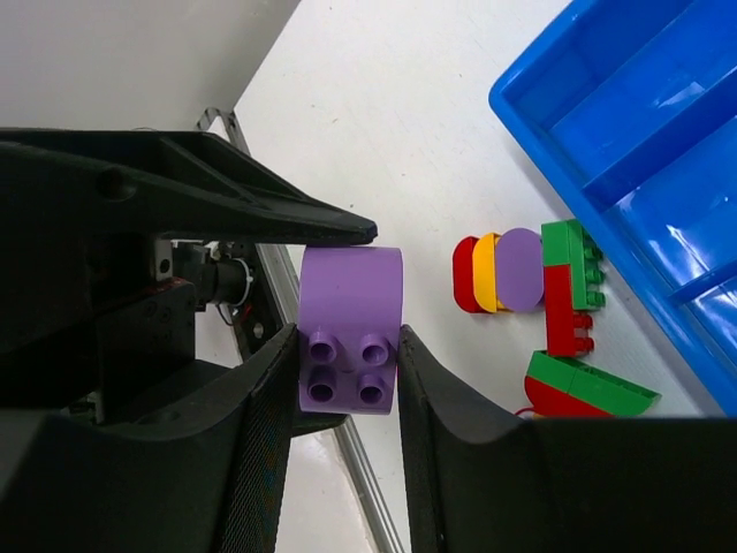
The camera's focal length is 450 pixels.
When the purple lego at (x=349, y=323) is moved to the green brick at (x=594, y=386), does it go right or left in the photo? right
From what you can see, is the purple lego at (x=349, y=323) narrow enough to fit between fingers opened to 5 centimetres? yep
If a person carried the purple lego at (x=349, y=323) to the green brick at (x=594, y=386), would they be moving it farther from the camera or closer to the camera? farther
